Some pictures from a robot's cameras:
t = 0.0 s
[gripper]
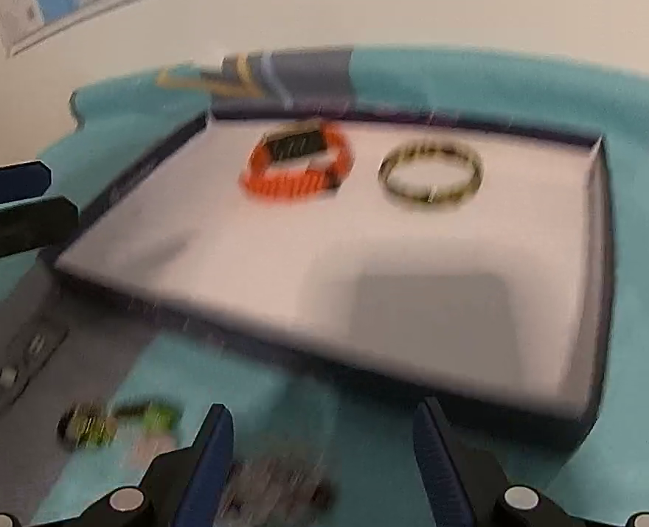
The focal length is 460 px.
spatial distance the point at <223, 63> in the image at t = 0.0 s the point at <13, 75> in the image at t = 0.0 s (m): 0.517
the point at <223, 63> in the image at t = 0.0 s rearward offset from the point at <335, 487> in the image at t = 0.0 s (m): 0.275
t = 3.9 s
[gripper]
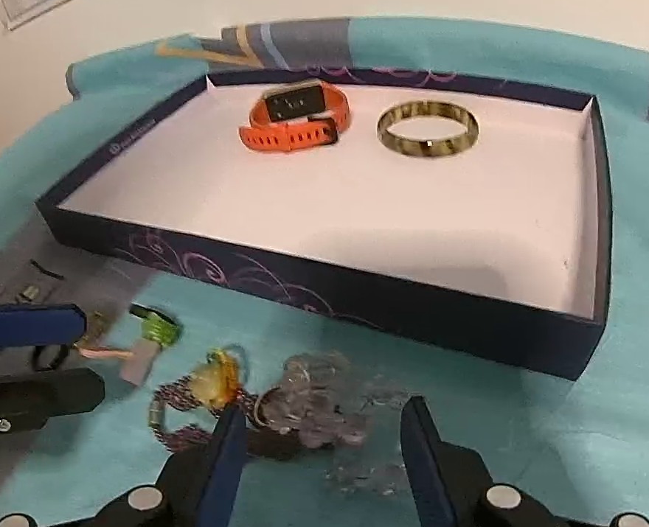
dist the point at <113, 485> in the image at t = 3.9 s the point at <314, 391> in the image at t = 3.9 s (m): 0.082
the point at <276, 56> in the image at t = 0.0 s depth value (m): 0.390
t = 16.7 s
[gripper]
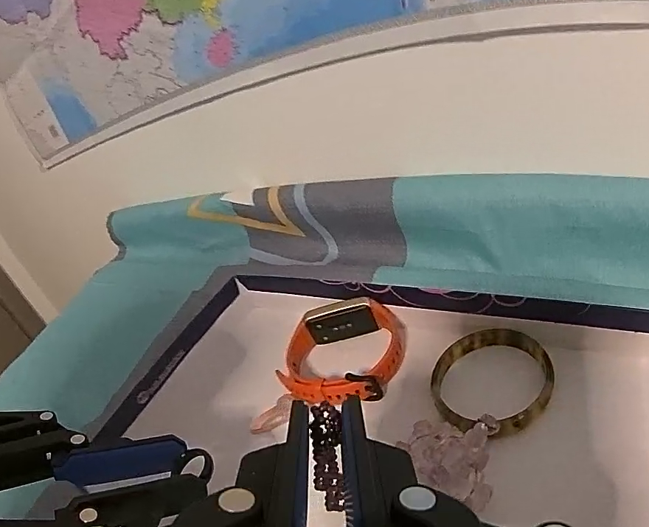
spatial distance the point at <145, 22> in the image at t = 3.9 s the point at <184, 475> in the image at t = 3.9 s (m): 0.537
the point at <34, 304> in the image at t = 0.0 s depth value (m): 0.258
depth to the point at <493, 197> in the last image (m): 0.276
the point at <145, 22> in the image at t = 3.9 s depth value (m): 0.458
